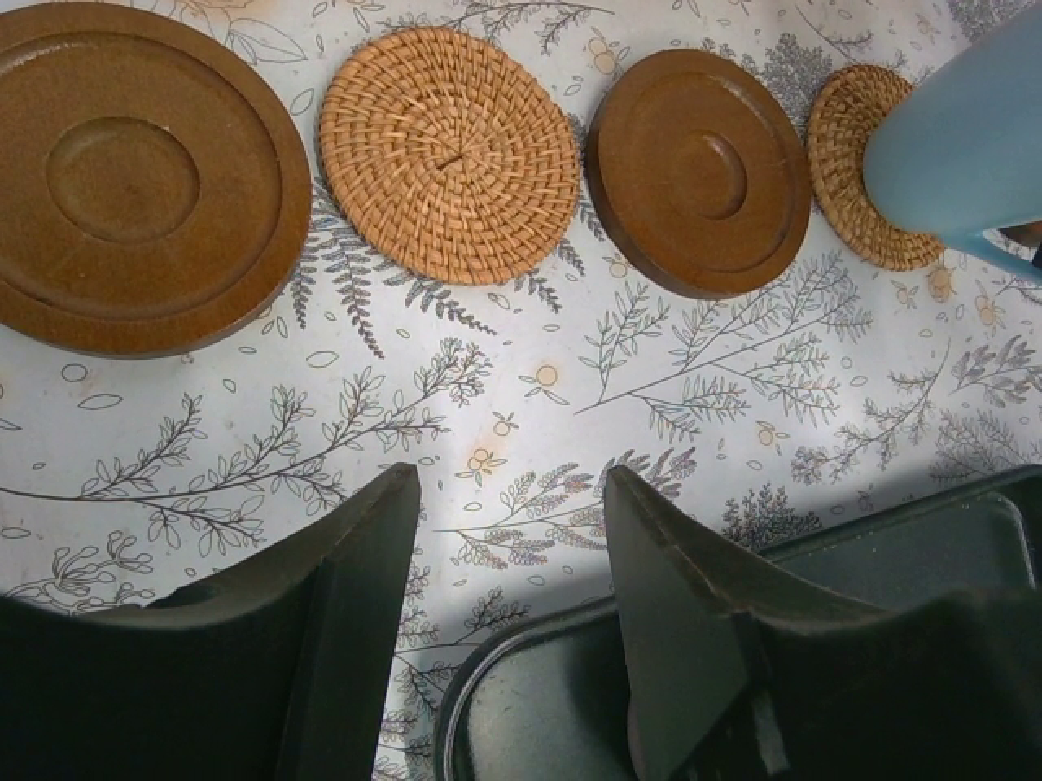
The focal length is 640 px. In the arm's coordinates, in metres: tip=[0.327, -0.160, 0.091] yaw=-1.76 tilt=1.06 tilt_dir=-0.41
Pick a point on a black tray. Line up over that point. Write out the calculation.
Black tray: pixel (533, 708)
Spot straight below the gripper: (429, 481)
Gap right in the picture: about 0.040 m
Gap up in the picture: about -0.081 m
Picture right, in the arm's axes = (cos(yaw), sin(yaw)) = (cos(-1.76), sin(-1.76)) = (-0.188, -0.982)
Picture up, in the arm's axes = (-sin(yaw), cos(yaw)) = (0.982, -0.188)
Move = gap right * picture right + gap up * picture up = 0.040 * (-0.188, -0.982) + (-0.081) * (0.982, -0.188) = (-0.087, -0.024) m
Target = tip + move = (0.327, -0.160) + (-0.087, -0.024) = (0.240, -0.184) m
Distance to move = sqrt((-0.087)^2 + (-0.024)^2) = 0.090 m
Lined up before the move (within 0.02 m)? 0.090 >= 0.02, so no
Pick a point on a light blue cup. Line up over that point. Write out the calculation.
Light blue cup: pixel (953, 161)
Spot straight below the gripper: (429, 481)
Gap right in the picture: about 0.202 m
Gap up in the picture: about 0.131 m
Picture right, in the arm's axes = (cos(yaw), sin(yaw)) = (cos(-1.76), sin(-1.76)) = (-0.188, -0.982)
Picture up, in the arm's axes = (-sin(yaw), cos(yaw)) = (0.982, -0.188)
Move = gap right * picture right + gap up * picture up = 0.202 * (-0.188, -0.982) + 0.131 * (0.982, -0.188) = (0.091, -0.223) m
Target = tip + move = (0.327, -0.160) + (0.091, -0.223) = (0.418, -0.383) m
Distance to move = sqrt(0.091^2 + (-0.223)^2) = 0.241 m
Lined up before the move (within 0.02 m)? 0.241 >= 0.02, so no
